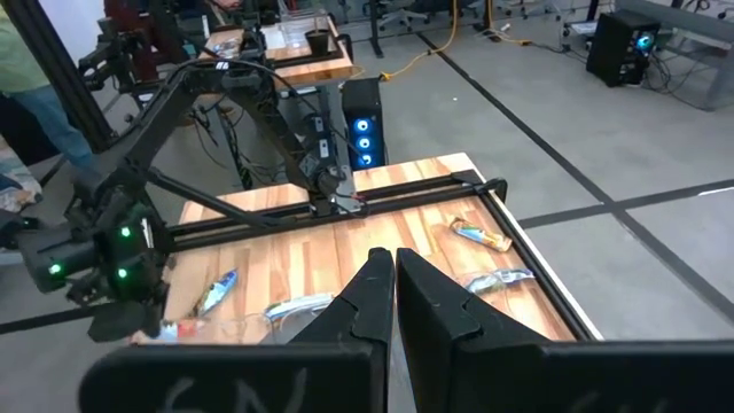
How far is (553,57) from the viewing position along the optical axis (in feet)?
12.659

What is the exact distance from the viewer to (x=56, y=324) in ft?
5.907

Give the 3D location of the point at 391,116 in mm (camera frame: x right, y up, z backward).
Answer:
(234, 747, -3181)

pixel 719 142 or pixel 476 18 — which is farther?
pixel 476 18

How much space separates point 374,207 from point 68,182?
299.9 centimetres

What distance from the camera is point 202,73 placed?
0.538 metres

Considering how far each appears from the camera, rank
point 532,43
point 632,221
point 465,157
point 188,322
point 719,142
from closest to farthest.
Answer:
point 188,322
point 465,157
point 632,221
point 719,142
point 532,43

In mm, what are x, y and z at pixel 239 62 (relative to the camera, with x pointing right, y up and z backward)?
(-191, 216, -569)

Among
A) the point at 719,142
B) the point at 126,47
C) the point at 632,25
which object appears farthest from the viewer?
the point at 632,25

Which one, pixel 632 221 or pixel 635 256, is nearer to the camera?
pixel 635 256

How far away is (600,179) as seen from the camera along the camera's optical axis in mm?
2248

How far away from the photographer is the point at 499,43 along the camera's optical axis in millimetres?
4381

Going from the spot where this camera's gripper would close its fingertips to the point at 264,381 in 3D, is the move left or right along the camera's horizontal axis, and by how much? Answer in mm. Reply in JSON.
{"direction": "left", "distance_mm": 20}

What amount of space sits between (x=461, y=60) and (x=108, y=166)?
13.597 feet

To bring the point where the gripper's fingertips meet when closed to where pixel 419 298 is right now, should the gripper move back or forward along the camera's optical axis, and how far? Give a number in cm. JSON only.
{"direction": "back", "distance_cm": 3.1}

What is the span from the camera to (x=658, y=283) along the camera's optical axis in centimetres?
163.9

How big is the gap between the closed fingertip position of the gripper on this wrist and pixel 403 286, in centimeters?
2.0

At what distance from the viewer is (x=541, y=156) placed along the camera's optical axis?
8.217 ft

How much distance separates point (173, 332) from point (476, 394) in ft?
2.426

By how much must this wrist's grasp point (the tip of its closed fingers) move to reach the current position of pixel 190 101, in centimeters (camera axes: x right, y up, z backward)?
(-26.3, 16.8, -43.4)

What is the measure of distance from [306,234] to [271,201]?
6.33 inches

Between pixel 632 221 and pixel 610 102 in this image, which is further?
pixel 610 102

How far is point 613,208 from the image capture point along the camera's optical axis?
6.715ft

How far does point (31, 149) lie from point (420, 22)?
186.14 inches

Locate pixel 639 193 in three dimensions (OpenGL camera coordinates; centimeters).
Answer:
(157.7, 6.3, -212.2)

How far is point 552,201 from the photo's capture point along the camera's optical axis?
2137 mm

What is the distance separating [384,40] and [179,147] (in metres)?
3.130
